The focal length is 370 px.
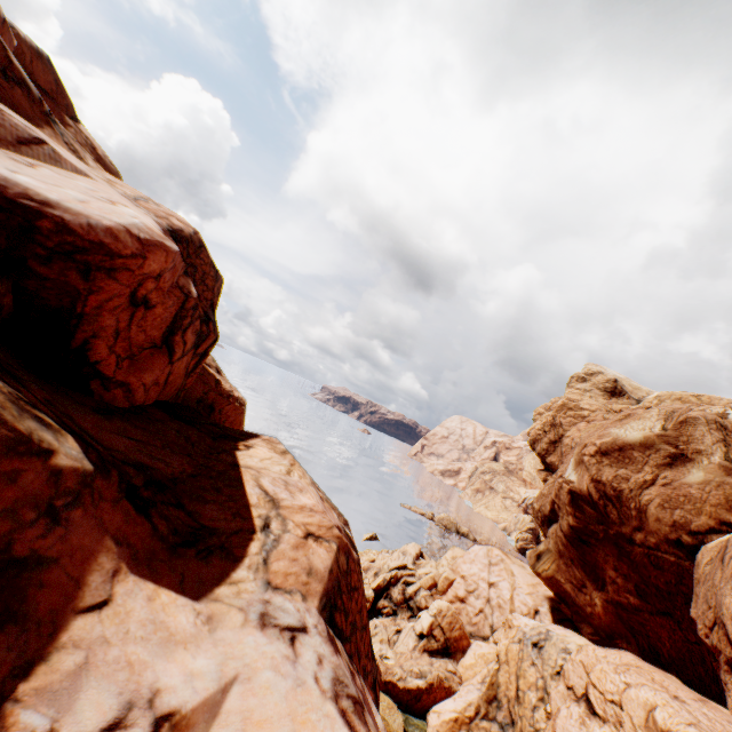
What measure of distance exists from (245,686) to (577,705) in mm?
20675

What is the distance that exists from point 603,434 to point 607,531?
219 inches

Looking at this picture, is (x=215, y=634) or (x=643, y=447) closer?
(x=215, y=634)

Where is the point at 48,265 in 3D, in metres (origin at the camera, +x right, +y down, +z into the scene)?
(-7.87, -2.48, 9.08)

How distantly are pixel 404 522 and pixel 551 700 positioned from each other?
4926cm

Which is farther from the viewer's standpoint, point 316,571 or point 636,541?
point 636,541

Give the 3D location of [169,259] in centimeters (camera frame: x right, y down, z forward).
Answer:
(-633, -345, 1180)

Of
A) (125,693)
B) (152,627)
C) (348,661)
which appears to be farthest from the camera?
(348,661)

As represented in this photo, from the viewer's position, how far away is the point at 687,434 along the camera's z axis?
1856 centimetres

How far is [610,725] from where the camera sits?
16891mm

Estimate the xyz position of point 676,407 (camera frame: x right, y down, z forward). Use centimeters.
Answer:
(1957, 263, 2306)

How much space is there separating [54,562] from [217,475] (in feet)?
17.9

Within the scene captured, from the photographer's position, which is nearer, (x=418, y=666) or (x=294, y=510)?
(x=294, y=510)

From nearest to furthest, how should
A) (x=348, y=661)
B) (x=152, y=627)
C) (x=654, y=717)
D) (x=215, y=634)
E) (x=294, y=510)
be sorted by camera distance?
(x=152, y=627) < (x=215, y=634) < (x=348, y=661) < (x=294, y=510) < (x=654, y=717)

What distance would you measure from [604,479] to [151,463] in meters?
23.0

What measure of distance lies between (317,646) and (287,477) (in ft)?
19.0

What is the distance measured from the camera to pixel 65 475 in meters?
6.87

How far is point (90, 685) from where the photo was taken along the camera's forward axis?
5395 millimetres

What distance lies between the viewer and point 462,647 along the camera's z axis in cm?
2931

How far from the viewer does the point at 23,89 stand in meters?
13.4

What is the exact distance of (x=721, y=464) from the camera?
17.1 m

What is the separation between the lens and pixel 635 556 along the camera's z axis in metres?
19.8

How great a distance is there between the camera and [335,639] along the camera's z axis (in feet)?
30.7
